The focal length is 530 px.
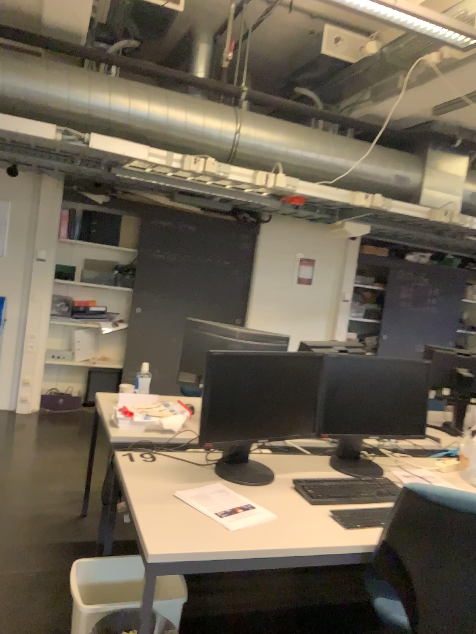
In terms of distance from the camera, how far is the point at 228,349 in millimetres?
2148

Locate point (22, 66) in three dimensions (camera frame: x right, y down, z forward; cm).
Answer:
(-129, -148, 318)

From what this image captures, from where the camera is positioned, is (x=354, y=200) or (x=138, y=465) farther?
(x=354, y=200)

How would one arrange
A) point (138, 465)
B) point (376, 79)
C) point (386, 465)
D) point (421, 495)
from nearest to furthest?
1. point (421, 495)
2. point (138, 465)
3. point (386, 465)
4. point (376, 79)

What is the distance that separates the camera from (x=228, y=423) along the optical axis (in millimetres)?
2010

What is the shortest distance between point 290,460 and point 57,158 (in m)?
2.46

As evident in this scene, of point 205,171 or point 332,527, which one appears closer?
point 332,527

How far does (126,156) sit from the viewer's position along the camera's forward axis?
3.18 metres

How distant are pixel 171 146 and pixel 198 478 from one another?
7.14 feet

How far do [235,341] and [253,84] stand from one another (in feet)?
9.11

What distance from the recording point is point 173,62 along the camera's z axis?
4.26 metres

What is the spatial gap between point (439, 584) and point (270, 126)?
3.03 metres

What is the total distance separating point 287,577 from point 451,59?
9.74 feet

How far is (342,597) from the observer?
266 centimetres

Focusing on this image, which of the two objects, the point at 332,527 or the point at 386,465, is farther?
the point at 386,465

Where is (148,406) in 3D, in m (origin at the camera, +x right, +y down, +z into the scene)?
(-0.46, 0.47, 2.74)

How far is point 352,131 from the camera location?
4.16m

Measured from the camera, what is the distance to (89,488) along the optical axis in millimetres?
3311

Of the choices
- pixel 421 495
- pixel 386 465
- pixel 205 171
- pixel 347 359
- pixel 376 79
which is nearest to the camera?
pixel 421 495

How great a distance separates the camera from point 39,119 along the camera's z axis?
10.4 feet

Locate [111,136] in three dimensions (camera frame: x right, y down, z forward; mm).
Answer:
(-766, -1076, 3203)

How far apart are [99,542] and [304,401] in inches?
43.3

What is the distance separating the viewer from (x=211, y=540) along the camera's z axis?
1544 millimetres
